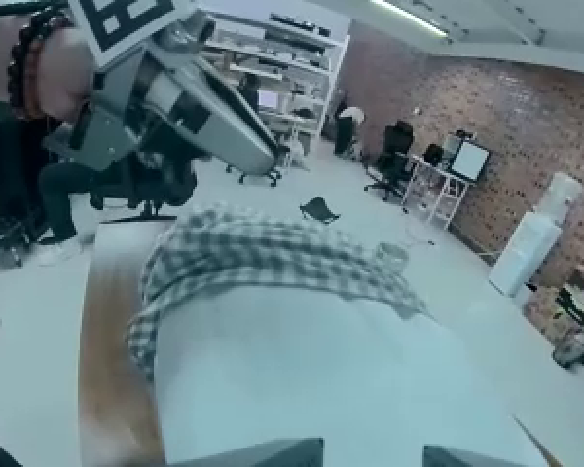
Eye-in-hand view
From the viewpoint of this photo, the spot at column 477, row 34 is 3.55 m away.
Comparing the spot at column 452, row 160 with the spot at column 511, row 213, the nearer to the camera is the spot at column 511, row 213.
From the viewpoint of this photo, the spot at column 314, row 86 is 4.10 m away.
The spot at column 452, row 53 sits 3.97 m from the camera.
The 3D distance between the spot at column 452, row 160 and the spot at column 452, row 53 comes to 2.17 m.
